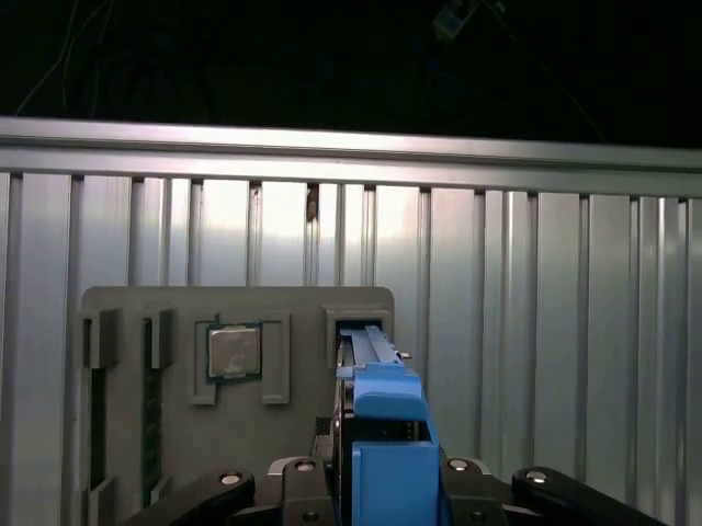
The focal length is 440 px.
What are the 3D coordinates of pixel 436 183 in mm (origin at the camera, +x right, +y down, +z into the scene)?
(61, -61, 312)

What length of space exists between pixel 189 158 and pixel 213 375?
148 millimetres

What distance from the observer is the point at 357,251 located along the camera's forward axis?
1.007 feet

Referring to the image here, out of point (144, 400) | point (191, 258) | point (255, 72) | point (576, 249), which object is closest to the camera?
point (144, 400)

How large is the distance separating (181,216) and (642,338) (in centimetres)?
34.8

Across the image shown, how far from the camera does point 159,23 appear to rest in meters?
1.13

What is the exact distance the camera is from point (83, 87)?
1106 mm

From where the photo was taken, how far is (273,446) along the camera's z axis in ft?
0.95

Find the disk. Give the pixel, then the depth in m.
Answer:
[387,421], 0.116 m

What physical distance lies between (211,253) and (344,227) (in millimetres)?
94

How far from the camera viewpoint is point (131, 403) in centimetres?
28.2

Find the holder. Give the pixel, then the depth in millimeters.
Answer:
[273, 311], 288 millimeters

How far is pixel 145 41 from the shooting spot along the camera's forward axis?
1.12 meters

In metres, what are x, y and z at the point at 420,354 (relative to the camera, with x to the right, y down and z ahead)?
(0.050, 0.061, 0.309)

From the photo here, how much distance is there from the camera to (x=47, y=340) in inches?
11.40

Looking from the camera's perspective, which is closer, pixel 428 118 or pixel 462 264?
pixel 462 264

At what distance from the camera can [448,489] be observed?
100mm

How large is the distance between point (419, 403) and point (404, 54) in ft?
4.01

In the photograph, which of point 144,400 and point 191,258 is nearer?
point 144,400
